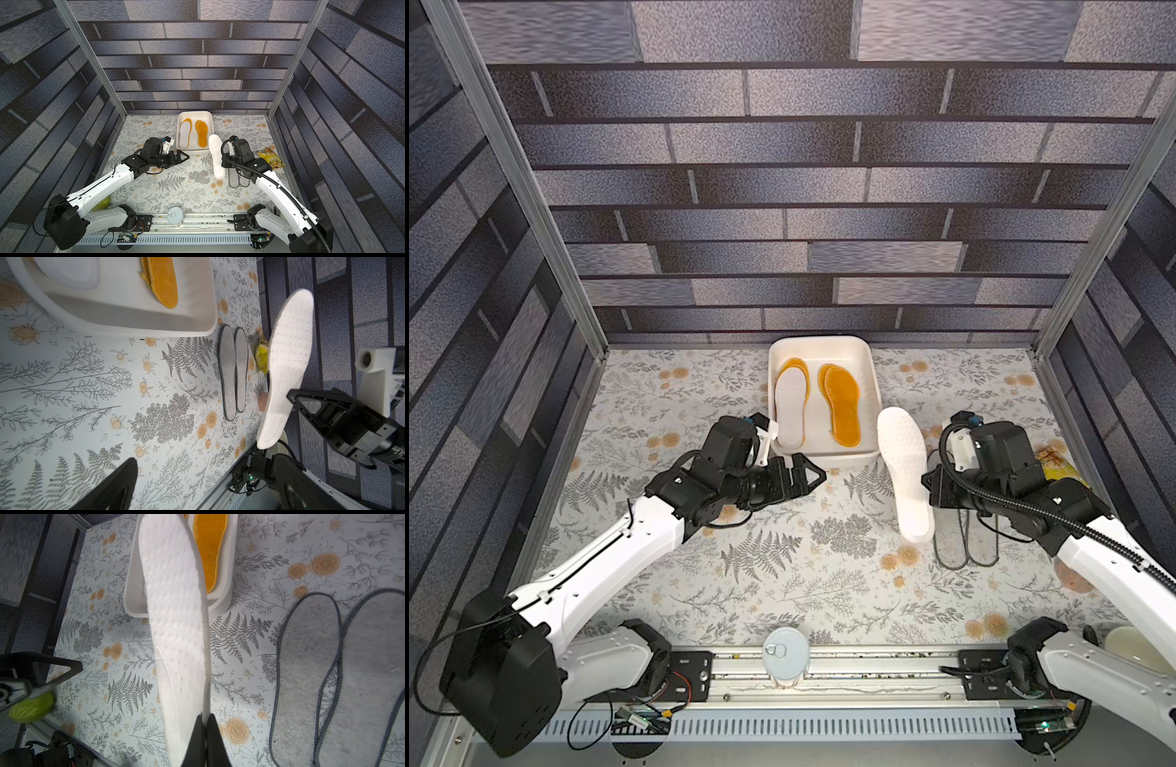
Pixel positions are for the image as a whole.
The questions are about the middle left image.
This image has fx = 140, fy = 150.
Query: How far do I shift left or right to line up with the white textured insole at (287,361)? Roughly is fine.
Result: 11 centimeters to the right, roughly.
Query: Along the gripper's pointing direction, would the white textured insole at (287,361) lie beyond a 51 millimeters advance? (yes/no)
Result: yes
